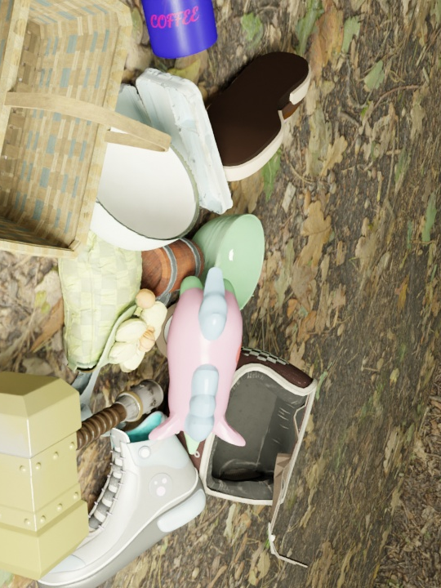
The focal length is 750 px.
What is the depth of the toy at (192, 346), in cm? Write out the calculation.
Edges: (212, 267), (197, 442)
True size ~ 21.7 cm
Size in the image = sqrt((212 - 197)**2 + (442 - 267)**2) = 176 px
Distance from the camera = focal length * true size / size in the image = 750 * 21.7 / 176 = 92.5 cm
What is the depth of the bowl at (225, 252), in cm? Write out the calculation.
Edges: (240, 214), (240, 309)
True size ~ 13.8 cm
Size in the image = 309 - 214 = 95 px
Distance from the camera = focal length * true size / size in the image = 750 * 13.8 / 95 = 108.9 cm
